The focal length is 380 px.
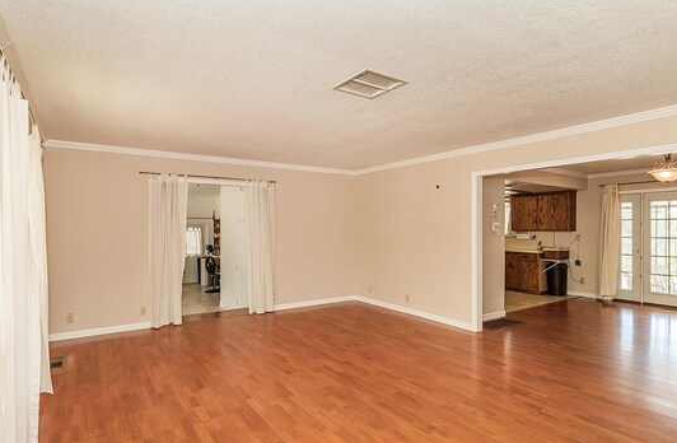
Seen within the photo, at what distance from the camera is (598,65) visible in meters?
2.85

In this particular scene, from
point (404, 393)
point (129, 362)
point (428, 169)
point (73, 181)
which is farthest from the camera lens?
point (428, 169)

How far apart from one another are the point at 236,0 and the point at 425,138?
3.45m

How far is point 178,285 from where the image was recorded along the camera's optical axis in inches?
222

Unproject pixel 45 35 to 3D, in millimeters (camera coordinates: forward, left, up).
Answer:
(2274, 1777, 1125)

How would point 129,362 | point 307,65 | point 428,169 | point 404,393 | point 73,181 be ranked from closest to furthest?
point 307,65
point 404,393
point 129,362
point 73,181
point 428,169

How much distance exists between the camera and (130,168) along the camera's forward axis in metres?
5.45

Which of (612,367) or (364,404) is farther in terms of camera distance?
(612,367)

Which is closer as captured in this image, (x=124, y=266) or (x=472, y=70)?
(x=472, y=70)

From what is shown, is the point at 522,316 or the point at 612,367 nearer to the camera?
the point at 612,367

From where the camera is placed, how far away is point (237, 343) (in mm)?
4837

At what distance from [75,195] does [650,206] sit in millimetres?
9863

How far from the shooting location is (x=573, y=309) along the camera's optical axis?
7.05m

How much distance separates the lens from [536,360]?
4.28m

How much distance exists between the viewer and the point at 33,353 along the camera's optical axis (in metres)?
2.46

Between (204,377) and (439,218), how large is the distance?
411cm

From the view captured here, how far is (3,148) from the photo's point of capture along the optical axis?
2.02m

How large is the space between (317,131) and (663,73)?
3.14 meters

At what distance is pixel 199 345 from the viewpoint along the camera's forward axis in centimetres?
469

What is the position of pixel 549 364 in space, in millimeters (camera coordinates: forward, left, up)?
(4166, -2268, -1553)

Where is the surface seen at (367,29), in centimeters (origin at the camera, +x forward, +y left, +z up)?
(229, -16, 112)

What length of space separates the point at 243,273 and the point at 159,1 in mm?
5323

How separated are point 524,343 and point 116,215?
5828mm
